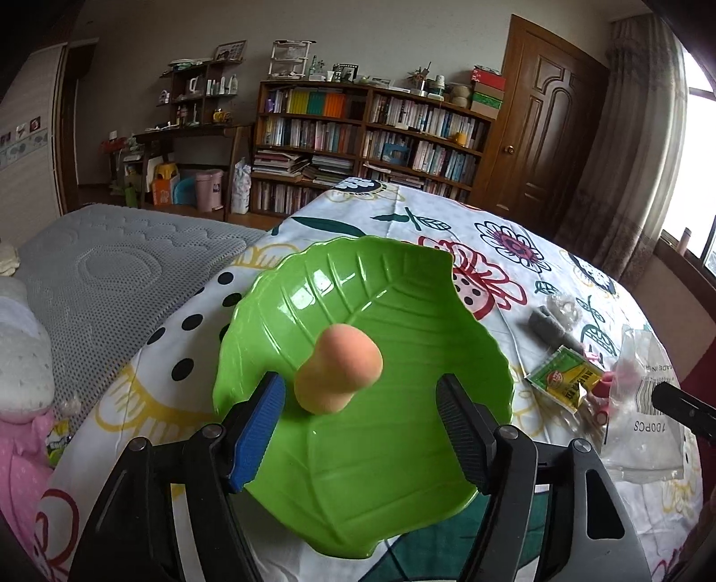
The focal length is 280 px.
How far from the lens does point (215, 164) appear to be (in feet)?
6.539

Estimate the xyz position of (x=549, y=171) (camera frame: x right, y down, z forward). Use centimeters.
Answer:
(145.0, -100.0, 154.4)

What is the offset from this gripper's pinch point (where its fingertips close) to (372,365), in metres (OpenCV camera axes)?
(0.007, -0.004, 0.004)

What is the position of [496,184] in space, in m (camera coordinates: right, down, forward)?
(1.007, -0.871, 1.711)

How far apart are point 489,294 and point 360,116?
1.762m

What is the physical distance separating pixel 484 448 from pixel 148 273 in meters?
0.939

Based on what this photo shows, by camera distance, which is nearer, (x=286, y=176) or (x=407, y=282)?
(x=407, y=282)

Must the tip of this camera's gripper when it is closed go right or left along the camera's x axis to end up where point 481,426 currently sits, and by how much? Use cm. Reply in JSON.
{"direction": "right", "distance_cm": 3.8}

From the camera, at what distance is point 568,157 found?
142.3cm

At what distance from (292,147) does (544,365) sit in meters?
2.006

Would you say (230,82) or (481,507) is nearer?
(481,507)

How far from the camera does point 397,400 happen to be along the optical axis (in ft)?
0.560

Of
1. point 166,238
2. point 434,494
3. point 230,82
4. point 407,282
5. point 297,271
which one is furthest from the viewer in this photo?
point 230,82

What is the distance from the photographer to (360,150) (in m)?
1.635

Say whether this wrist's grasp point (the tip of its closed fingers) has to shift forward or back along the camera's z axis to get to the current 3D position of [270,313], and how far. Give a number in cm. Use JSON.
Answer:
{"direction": "forward", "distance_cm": 4.6}

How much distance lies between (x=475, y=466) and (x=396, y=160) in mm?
1895

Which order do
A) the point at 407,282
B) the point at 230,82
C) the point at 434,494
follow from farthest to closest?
1. the point at 230,82
2. the point at 407,282
3. the point at 434,494

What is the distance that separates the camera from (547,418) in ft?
0.571

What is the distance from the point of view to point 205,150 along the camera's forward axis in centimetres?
193.3

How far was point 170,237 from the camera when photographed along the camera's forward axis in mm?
859

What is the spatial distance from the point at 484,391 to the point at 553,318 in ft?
0.560

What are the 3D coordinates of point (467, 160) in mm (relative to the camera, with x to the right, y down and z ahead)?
(721, -952, 1554)

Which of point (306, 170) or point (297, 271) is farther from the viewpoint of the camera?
point (306, 170)

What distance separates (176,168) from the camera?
195.6 centimetres

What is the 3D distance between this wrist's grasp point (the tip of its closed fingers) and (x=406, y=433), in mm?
55

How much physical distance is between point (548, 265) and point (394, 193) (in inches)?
12.59

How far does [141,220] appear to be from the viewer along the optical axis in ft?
3.091
